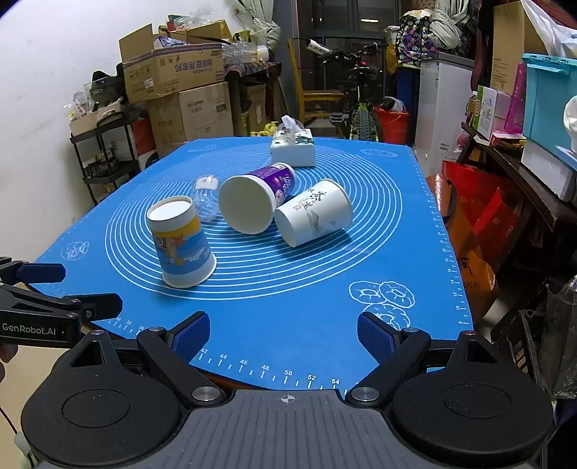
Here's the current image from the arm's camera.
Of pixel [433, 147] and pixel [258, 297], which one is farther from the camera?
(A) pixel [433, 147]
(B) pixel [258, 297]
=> A
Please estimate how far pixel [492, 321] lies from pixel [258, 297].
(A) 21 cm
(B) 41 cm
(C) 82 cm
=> C
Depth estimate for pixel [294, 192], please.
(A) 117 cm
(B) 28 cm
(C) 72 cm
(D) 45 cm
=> D
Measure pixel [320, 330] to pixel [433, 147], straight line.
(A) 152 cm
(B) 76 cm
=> A
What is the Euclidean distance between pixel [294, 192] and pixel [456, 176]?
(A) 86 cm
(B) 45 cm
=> A
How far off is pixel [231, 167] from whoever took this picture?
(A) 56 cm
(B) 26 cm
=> A
